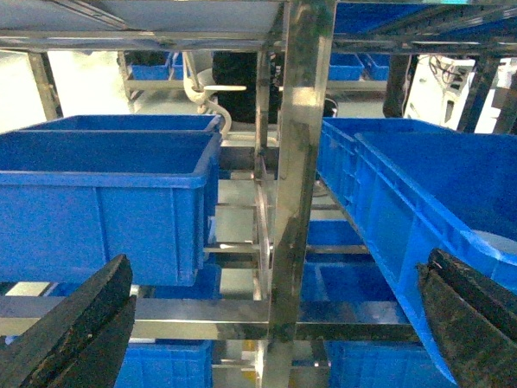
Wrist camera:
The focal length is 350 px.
Looking at the image, does the steel upright post at (296, 180) sit to the right of the end effector? (yes/no)

yes

Given the gripper's current pointing direction, how far ahead of the fingertips is the steel upright post at (296, 180)? Report lengths in cm. Leave out the unit.

23.6

